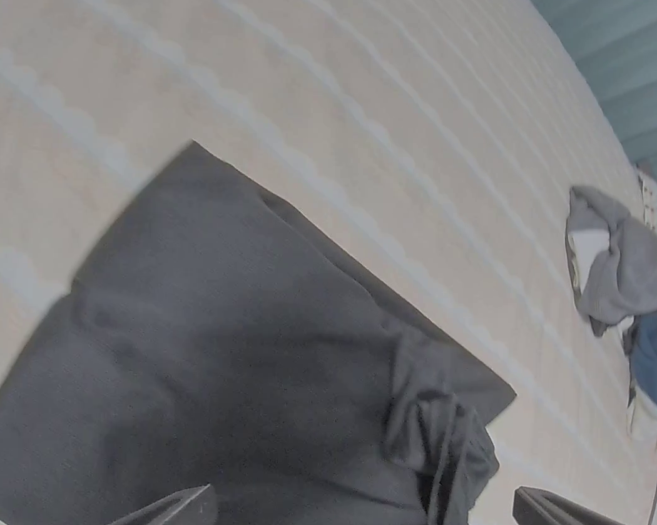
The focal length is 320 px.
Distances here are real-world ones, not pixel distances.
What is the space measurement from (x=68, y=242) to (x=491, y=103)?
0.447m

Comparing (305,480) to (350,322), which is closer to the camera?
(305,480)

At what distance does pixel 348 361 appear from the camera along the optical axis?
0.179m

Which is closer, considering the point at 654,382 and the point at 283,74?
the point at 283,74

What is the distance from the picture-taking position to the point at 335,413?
0.167 meters

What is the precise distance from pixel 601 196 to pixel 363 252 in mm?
464

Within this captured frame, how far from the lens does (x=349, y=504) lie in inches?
5.91

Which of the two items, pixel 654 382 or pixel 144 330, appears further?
pixel 654 382

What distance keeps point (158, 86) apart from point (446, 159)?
0.236 metres

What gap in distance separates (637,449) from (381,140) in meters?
0.873

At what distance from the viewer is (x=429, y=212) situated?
262 millimetres

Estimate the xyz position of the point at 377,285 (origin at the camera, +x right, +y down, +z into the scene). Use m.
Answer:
(0.031, 0.014, 0.209)

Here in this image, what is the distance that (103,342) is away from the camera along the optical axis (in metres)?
0.124

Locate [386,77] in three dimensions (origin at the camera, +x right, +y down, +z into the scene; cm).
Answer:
(4.8, -16.9, 28.1)

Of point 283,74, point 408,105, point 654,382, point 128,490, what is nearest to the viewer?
point 128,490

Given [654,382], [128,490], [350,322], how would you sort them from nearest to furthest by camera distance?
[128,490], [350,322], [654,382]

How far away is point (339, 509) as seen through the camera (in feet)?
0.480

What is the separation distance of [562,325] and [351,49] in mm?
383

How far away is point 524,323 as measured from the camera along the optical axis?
0.972 ft

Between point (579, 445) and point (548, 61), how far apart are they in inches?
31.82

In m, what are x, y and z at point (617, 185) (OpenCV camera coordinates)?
(0.765, -0.253, 0.690)

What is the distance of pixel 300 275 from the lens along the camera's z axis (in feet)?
0.589

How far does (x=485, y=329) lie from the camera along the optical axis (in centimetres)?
26.4
